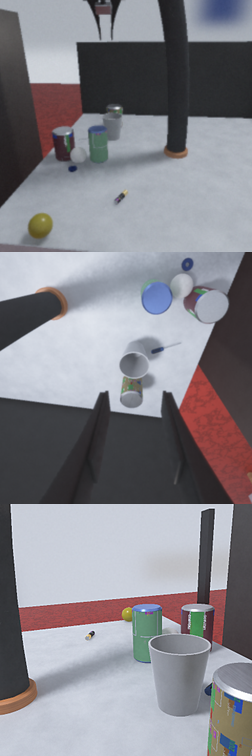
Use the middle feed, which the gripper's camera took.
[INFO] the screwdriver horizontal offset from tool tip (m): right by 0.09
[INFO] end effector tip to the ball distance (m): 0.37
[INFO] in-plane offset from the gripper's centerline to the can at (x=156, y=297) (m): right by 0.04, up by 0.03
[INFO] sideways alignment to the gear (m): right by 0.14
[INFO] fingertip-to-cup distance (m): 0.43
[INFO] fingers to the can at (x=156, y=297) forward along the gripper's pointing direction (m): 0.28
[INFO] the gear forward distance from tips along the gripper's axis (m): 0.39
